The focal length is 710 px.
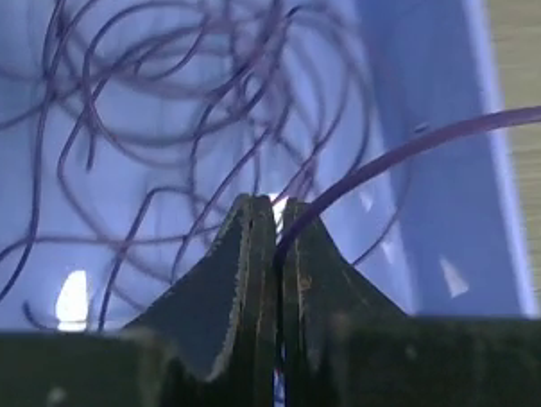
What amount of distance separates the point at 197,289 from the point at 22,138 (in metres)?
0.16

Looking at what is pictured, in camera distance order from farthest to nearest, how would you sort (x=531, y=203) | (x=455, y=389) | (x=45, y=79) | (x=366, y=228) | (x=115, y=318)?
(x=531, y=203), (x=366, y=228), (x=115, y=318), (x=45, y=79), (x=455, y=389)

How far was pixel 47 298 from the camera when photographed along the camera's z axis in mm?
245

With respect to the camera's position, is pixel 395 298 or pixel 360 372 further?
pixel 395 298

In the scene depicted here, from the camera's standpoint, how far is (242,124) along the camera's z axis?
0.851ft

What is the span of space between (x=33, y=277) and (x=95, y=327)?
28 mm

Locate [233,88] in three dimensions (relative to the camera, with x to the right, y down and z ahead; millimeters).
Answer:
(-13, -42, 256)

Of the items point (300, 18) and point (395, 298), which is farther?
point (395, 298)

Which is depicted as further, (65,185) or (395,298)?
(395,298)

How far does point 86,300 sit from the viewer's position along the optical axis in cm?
25.0

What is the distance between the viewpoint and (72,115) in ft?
0.78

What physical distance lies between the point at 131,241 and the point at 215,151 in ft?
0.14

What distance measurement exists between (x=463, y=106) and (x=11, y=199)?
5.94 inches

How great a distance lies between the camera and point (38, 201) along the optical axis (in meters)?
0.24

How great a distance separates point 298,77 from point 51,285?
0.12 m

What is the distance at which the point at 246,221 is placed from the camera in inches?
4.88

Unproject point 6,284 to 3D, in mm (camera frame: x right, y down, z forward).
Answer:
(-88, 26, 240)

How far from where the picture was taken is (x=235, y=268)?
0.332ft

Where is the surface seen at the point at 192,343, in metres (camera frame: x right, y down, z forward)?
(-0.008, 0.014, 0.075)

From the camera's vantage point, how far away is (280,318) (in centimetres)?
8.9

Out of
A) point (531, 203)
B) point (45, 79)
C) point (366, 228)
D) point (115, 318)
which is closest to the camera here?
point (45, 79)

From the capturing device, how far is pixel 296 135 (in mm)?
268

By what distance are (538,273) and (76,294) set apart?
7.89 inches
